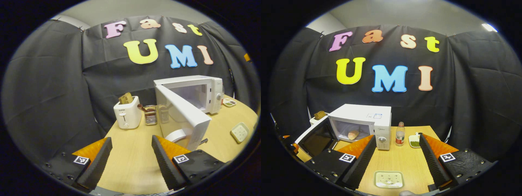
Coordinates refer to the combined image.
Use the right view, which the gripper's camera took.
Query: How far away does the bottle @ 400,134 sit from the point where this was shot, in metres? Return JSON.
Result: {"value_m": 0.512}
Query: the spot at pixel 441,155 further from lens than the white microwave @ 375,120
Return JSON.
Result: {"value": false}
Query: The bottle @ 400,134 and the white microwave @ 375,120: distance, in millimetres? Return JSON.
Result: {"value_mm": 196}
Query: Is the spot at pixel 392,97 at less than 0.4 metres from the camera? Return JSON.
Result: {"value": false}
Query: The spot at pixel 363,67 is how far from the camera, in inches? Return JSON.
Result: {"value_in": 31.6}
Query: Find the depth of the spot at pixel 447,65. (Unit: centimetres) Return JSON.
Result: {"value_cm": 81.2}
